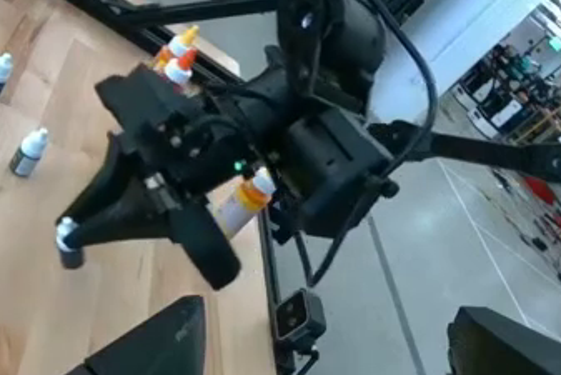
To slide the white-capped bottle at (34, 145) to the nearest side edge of the photo, which way should it move, left or right?
Answer: Left.
Suppose the photo fades out column by column, beginning on the right. Is the white-capped bottle at (34, 145) gone before the middle of the picture?
Answer: No.
